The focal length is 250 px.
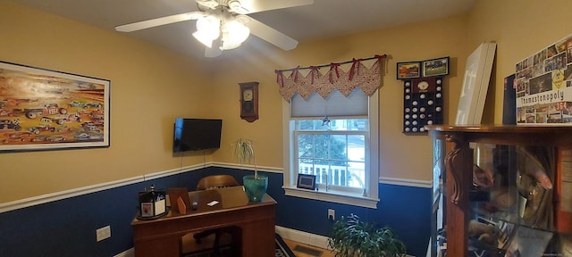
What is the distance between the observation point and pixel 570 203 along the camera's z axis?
69cm

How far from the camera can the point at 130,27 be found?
5.08ft

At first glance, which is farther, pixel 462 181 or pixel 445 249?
pixel 445 249

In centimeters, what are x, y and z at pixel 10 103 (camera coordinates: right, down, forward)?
(-213, -20, 191)

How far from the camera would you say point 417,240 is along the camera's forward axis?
2461 millimetres

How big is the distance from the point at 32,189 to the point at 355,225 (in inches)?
111

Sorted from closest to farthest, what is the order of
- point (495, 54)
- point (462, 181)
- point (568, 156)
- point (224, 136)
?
point (568, 156) < point (462, 181) < point (495, 54) < point (224, 136)

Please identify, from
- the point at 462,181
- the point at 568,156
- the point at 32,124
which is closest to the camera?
the point at 568,156

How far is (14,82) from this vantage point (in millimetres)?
1934

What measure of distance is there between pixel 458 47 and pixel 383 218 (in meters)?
1.80

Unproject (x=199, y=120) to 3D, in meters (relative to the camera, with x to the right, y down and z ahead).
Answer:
(-1.16, -0.10, 3.33)

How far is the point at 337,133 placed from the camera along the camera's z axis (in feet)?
9.49

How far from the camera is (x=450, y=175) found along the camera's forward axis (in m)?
0.88

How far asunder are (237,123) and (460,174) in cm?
299

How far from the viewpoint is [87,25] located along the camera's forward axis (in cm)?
237

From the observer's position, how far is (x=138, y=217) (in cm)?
188

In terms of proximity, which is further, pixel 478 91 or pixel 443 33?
pixel 443 33

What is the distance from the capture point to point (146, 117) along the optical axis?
2.91m

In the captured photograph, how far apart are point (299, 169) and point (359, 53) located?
1.55m

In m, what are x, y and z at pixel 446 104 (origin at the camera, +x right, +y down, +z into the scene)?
(1.51, -0.22, 2.34)

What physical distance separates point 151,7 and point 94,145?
1.44 metres

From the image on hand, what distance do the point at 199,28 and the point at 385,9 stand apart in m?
1.57

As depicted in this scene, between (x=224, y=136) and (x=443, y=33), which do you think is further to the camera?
(x=224, y=136)
